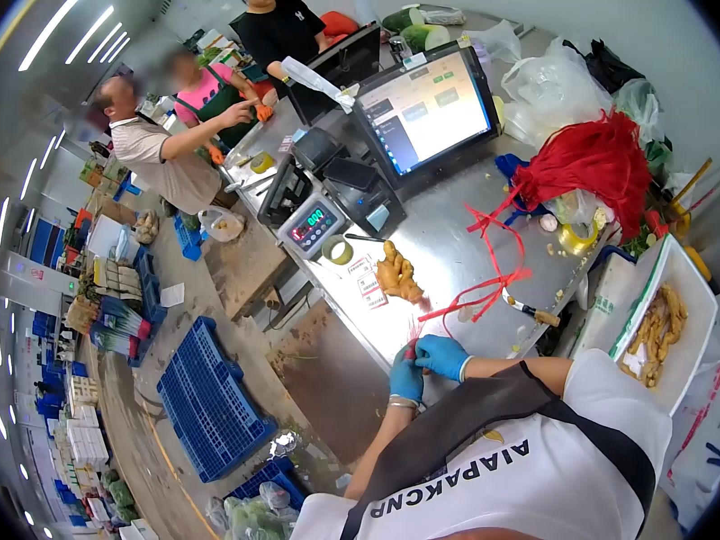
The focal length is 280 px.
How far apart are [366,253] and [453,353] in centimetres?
44.5

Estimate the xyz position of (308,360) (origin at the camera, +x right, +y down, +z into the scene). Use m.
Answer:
(-0.207, 0.368, 1.071)

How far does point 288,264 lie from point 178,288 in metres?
2.027

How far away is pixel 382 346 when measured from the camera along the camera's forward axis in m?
0.751

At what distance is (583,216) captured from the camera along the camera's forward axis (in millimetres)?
572

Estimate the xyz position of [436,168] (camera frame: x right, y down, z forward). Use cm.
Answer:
(25.5, -33.6, 85.0)

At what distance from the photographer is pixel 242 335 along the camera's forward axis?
1.965m

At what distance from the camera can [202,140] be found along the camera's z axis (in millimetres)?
925

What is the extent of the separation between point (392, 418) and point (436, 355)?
0.154 meters

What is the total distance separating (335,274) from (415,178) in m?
0.413

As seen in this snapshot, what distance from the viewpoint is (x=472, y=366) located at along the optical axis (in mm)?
477

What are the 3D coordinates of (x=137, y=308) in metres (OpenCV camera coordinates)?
(-2.562, 0.452, 2.403)

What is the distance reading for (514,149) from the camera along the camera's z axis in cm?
80.4

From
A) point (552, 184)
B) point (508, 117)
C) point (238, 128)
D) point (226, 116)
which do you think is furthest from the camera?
point (238, 128)

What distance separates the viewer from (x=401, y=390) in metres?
0.501

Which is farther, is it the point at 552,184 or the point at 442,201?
the point at 442,201

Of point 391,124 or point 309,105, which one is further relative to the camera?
point 309,105

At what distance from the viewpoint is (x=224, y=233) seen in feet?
4.351

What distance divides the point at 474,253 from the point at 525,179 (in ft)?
0.834

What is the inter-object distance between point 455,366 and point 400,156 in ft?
1.901

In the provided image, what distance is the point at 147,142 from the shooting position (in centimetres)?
81.6

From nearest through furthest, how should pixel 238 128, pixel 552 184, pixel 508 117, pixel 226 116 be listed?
pixel 552 184 < pixel 508 117 < pixel 226 116 < pixel 238 128

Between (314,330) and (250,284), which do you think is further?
(250,284)
